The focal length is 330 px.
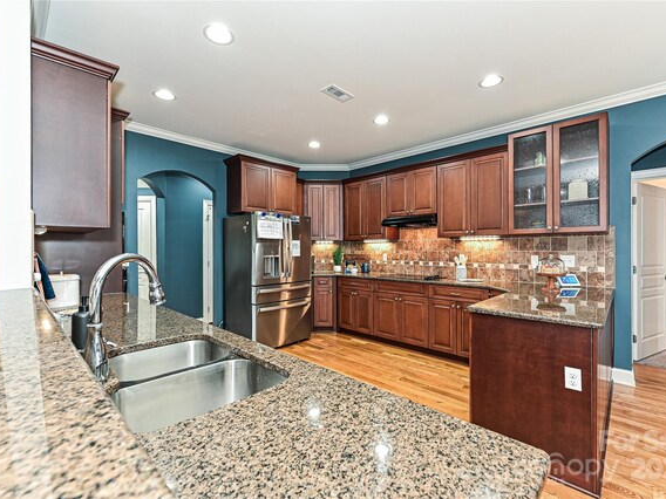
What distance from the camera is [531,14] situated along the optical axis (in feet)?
6.45

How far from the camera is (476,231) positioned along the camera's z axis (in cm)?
379

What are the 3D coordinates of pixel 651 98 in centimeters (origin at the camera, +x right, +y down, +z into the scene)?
(287, -136, 289)

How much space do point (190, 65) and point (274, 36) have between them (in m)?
0.79

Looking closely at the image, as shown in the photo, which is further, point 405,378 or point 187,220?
point 187,220

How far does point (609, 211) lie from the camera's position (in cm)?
309

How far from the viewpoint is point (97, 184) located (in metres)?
1.95

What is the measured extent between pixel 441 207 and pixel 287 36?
2.67m

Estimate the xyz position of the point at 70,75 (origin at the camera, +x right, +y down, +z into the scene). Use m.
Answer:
(-1.42, -0.94, 1.85)

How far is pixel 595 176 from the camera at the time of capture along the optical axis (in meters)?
2.97

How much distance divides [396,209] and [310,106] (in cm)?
194

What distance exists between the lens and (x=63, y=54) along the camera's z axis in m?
1.80

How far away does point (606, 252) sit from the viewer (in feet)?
10.3

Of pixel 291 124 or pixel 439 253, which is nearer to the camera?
pixel 291 124

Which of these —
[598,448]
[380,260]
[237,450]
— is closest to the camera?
[237,450]

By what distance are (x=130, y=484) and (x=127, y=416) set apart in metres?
1.05

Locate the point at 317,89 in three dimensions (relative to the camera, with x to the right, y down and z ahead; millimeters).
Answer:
(-136, -1425, 2958)

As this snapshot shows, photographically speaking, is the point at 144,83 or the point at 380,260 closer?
the point at 144,83

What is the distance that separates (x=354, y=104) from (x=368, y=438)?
320 cm

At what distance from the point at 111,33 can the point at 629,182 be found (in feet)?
14.3

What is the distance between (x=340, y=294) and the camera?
498cm

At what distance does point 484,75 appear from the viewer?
106 inches

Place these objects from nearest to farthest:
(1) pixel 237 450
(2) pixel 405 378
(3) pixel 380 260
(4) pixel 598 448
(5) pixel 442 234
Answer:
(1) pixel 237 450 → (4) pixel 598 448 → (2) pixel 405 378 → (5) pixel 442 234 → (3) pixel 380 260
